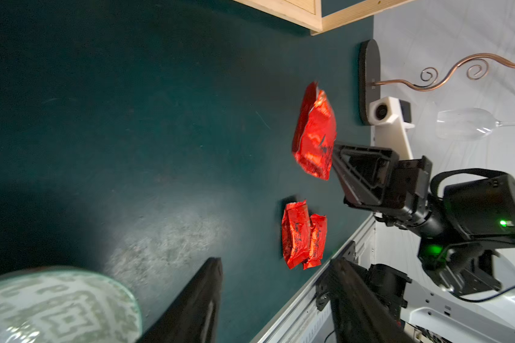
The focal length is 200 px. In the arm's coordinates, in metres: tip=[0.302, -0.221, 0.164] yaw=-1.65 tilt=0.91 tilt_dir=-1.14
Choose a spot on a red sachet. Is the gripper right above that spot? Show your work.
Red sachet: at (314, 135)
Going straight down, the gripper lands at: (157, 204)
Error right in the image ≈ 0.102 m
Error up in the image ≈ 0.061 m
Image right, in the arm's axes = (cos(yaw), sin(yaw)) = (cos(-1.65), sin(-1.65)) = (-0.079, -0.997)
Image up, in the arm's axes = (-sin(yaw), cos(yaw)) = (0.997, -0.079)
Move = error right · image right + error up · image up = 0.102 · (-0.079, -0.997) + 0.061 · (0.997, -0.079) = (0.053, -0.107) m
Target = tip + move = (0.302, -0.221) + (0.053, -0.107) = (0.355, -0.328) m
Distance to move = √(0.053² + (-0.107)²) = 0.119 m
Lined up (within 0.02 m)? 0.119 ≥ 0.02, so no
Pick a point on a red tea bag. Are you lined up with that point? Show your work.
Red tea bag: at (317, 220)
Going straight down, the gripper lands at: (157, 204)
Error right in the image ≈ 0.265 m
Error up in the image ≈ -0.084 m
Image right, in the arm's axes = (cos(yaw), sin(yaw)) = (cos(-1.65), sin(-1.65)) = (-0.079, -0.997)
Image up, in the arm's axes = (-sin(yaw), cos(yaw)) = (0.997, -0.079)
Move = error right · image right + error up · image up = 0.265 · (-0.079, -0.997) + (-0.084) · (0.997, -0.079) = (-0.105, -0.258) m
Target = tip + move = (0.302, -0.221) + (-0.105, -0.258) = (0.197, -0.479) m
Distance to move = √((-0.105)² + (-0.258)²) = 0.279 m
Lined up (within 0.02 m)? 0.279 ≥ 0.02, so no
